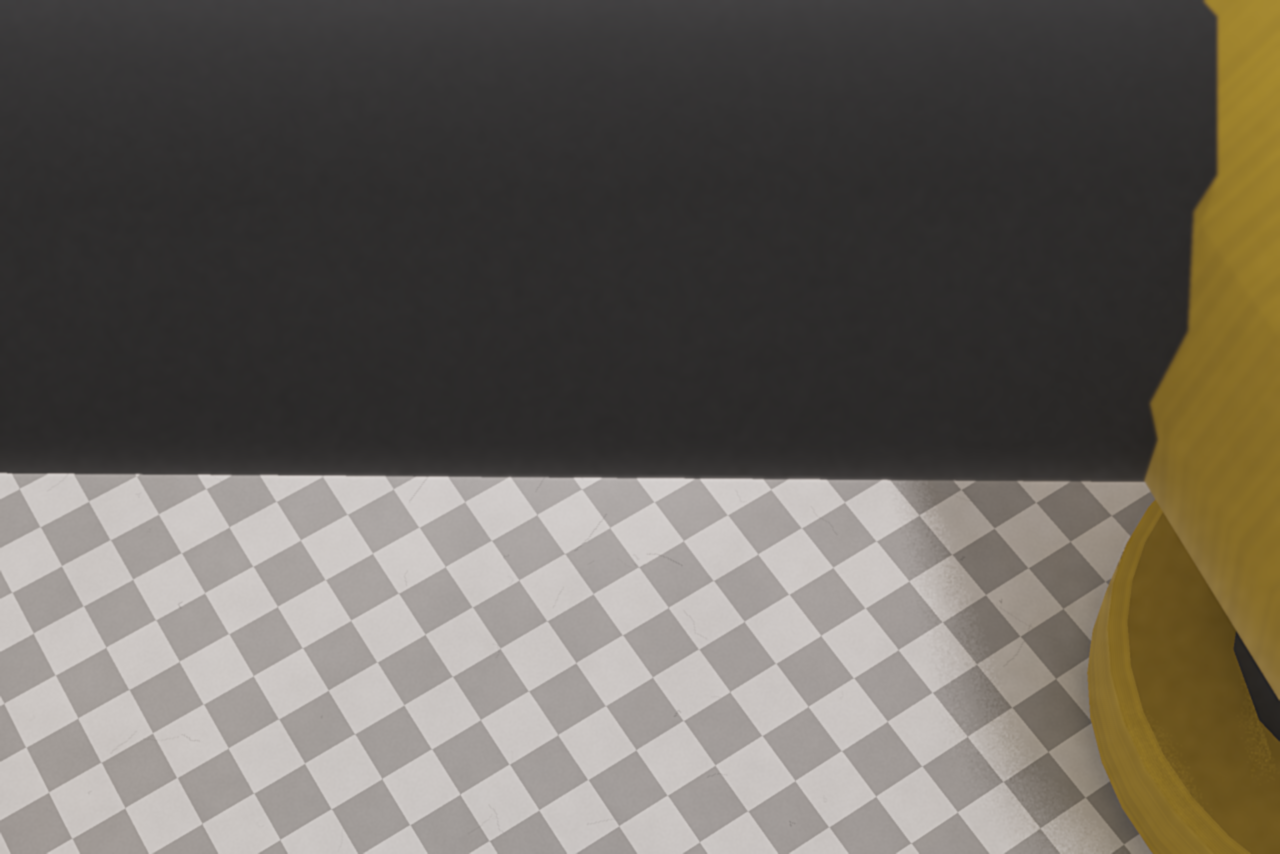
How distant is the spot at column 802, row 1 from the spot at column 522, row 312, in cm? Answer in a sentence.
It's about 5.1 centimetres.
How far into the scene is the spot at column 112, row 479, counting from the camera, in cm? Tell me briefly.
Looks like 52.0 centimetres.
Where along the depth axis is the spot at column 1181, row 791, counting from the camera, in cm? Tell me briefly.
Close to 43.1 centimetres.
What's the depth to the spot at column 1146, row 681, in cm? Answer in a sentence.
The camera is 44.4 centimetres from the spot at column 1146, row 681.
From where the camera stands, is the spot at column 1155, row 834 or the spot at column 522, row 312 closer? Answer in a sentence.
The spot at column 522, row 312 is closest.
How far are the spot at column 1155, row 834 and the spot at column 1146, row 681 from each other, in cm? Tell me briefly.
Somewhere around 3.7 centimetres.
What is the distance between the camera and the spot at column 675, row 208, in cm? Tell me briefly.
Roughly 22.3 centimetres from the viewpoint.
